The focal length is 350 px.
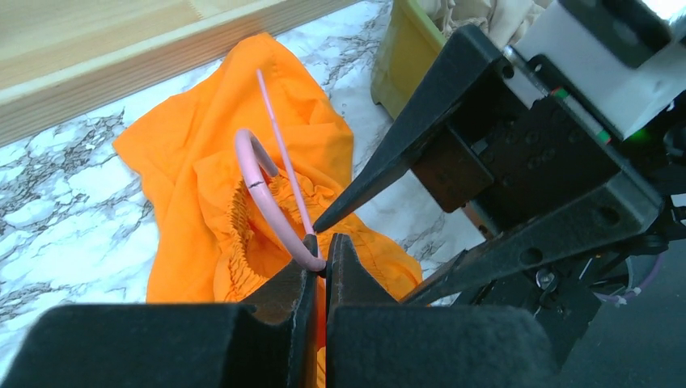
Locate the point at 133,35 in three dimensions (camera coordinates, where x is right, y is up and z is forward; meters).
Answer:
(-0.260, 0.199, 0.422)

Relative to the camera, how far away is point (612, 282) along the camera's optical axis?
476 millimetres

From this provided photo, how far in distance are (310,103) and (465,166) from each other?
11.65 inches

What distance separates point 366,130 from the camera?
0.466 m

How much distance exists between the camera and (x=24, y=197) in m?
0.339

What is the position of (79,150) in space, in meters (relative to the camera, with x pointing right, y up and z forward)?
(-0.283, 0.050, 0.367)

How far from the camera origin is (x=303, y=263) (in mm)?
103

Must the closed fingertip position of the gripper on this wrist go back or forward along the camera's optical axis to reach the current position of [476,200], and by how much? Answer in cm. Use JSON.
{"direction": "forward", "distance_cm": 4.8}

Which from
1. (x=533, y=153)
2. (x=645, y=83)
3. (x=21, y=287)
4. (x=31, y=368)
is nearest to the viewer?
(x=31, y=368)

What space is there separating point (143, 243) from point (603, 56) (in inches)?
15.21

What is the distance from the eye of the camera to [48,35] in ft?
1.302

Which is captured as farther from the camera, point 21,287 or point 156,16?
point 156,16

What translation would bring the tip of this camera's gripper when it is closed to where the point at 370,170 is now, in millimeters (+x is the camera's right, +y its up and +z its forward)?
(19, 33, 25)

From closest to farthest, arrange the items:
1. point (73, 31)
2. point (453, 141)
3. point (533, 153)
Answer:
point (533, 153) → point (453, 141) → point (73, 31)

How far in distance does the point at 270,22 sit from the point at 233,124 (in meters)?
0.156

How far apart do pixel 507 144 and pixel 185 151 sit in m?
0.338

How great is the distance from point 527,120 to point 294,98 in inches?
13.30

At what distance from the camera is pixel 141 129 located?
0.373 meters

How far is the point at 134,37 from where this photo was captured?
42.2cm

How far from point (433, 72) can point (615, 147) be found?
0.080 m

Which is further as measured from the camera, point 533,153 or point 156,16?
point 156,16

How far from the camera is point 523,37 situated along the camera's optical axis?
145 mm

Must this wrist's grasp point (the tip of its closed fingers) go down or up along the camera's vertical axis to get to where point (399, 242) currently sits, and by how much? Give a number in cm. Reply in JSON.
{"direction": "down", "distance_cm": 3.4}

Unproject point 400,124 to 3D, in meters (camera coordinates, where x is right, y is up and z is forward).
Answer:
(0.026, 0.035, 0.167)

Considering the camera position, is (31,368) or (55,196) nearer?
(31,368)

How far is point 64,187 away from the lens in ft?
1.149

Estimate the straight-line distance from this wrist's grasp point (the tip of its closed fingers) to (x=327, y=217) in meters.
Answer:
0.034
